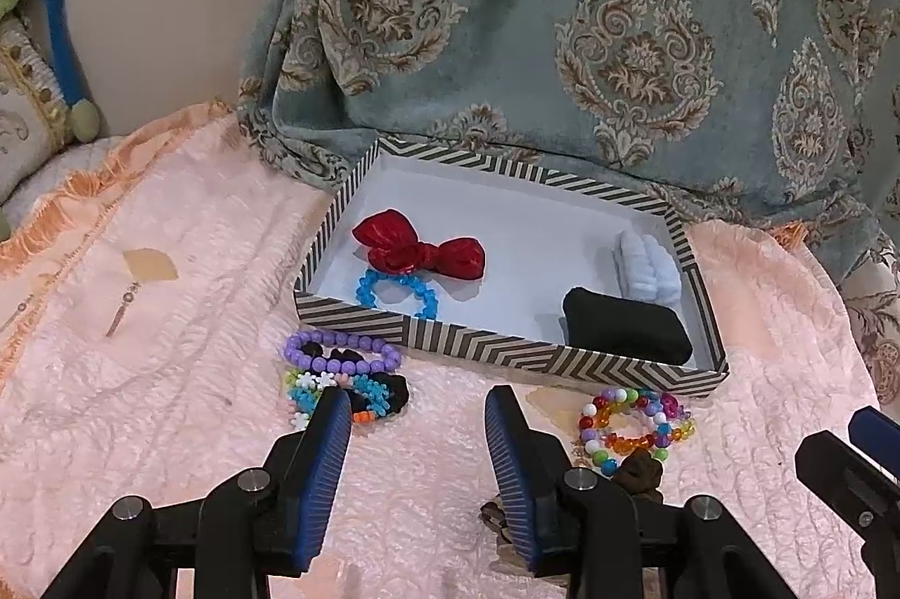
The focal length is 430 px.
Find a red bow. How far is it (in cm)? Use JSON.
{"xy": [397, 251], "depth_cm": 33.4}
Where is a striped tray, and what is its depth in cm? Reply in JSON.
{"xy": [319, 311], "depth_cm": 28.7}
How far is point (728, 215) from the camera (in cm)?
41.3
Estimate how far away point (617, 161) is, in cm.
44.7
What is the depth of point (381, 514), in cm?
21.2
